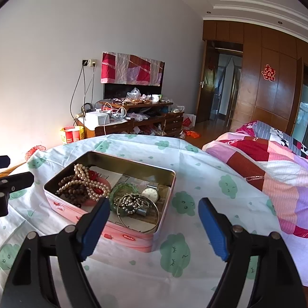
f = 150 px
Input: Estimate the real-world distance between the point at (x=197, y=98) and the pink tin at (x=119, y=233). Reply in plain English.
Output: The actual distance between the point at (x=197, y=98) and the pink tin at (x=119, y=233) is close to 3.324 m.
Input: For this image, determine the depth of the watch at (x=151, y=194). Reply in plain English.
Output: The camera sees the watch at (x=151, y=194) at a depth of 0.240 m.
Input: Check the photo: how much farther is the point at (x=92, y=60) than the pink tin at (x=119, y=233)? Reply in plain English.
Output: Subtracting the depth of the pink tin at (x=119, y=233) from that of the point at (x=92, y=60) gives 1.075 m.
Input: What's the distance from my viewpoint to the point at (x=268, y=156)? Reply in plain English.
Output: Looking through the camera, the point at (x=268, y=156) is about 0.568 m away.
Input: What distance is the point at (x=170, y=226) from the camera at? Reply in plain English.
Output: The range from the camera to the point at (x=170, y=226) is 0.205 m.
Input: How far apart, point to point, are the point at (x=161, y=128) and the watch at (x=151, y=194)? Reply in plain English.
Output: The distance from the point at (x=161, y=128) to the watch at (x=151, y=194) is 1.725 m.
